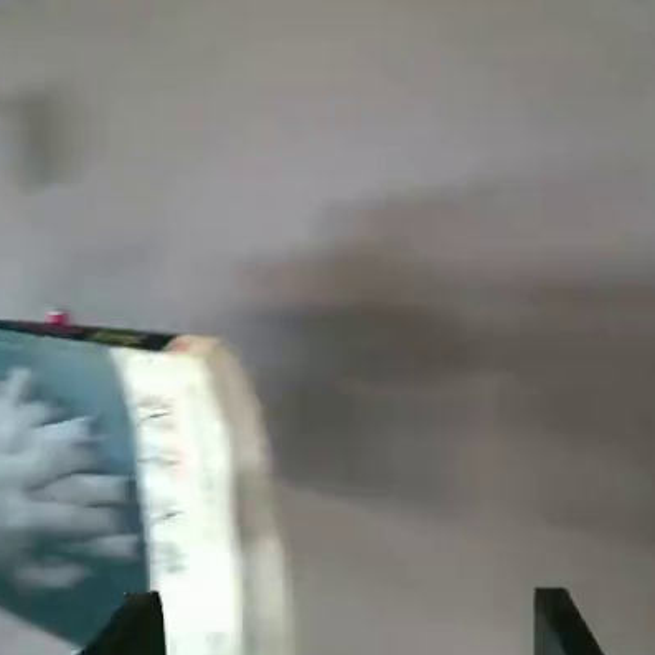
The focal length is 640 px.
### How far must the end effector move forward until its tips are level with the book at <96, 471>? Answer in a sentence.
The axial distance from the jaws to the book at <96, 471> is 17.6 centimetres.

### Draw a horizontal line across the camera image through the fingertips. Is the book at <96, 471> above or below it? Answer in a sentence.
In the camera image, the book at <96, 471> is above the fingertips.

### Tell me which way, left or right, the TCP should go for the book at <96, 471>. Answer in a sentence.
To center on the book at <96, 471>, the arm must translate left.

